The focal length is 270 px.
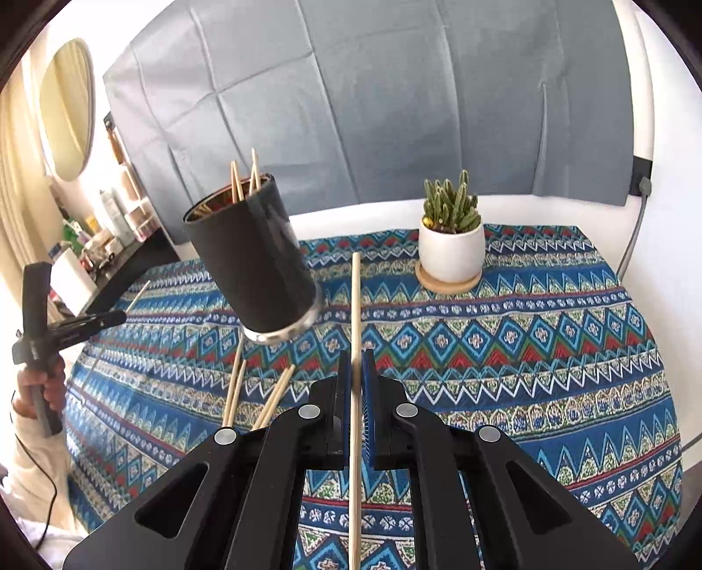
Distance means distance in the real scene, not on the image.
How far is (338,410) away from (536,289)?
293 millimetres

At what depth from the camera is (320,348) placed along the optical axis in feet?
0.92

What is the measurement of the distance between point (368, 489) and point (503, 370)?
0.16 meters

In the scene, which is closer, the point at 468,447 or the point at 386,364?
the point at 468,447

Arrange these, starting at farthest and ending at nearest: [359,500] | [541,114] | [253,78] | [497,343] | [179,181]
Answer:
1. [179,181]
2. [253,78]
3. [541,114]
4. [497,343]
5. [359,500]

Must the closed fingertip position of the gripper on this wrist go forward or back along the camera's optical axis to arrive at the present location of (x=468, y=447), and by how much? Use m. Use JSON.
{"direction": "back", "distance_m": 0.062}

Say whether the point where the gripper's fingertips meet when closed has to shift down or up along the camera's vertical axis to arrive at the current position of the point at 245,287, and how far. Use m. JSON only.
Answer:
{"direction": "up", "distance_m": 0.041}

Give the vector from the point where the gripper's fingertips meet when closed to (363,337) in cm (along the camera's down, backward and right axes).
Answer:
(1.2, -15.3, 1.1)

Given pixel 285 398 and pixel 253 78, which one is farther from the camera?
pixel 253 78

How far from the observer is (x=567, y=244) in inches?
11.96

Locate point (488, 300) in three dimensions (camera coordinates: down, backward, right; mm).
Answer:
(10, -275, 153)

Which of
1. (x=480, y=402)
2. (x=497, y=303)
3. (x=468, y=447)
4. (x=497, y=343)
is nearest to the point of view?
(x=468, y=447)

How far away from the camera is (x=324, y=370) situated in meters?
0.26

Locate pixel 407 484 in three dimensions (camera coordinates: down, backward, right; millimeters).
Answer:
(145, -163, 43)

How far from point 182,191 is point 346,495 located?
2.303 feet

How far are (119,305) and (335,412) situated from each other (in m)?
0.72

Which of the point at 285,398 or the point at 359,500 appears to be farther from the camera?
the point at 285,398

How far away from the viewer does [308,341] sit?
29.6 cm

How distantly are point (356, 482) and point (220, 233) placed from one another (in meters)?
0.22

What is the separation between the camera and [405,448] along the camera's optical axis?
0.07 metres

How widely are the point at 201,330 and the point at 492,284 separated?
0.39m

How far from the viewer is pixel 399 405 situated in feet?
0.27

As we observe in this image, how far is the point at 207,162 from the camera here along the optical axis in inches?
19.07

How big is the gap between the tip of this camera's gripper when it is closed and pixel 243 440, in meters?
0.07

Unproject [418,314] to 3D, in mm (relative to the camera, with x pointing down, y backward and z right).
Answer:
(24, -284, 73)

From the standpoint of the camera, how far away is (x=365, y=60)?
308 mm

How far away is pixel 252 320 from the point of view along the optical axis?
0.29 m
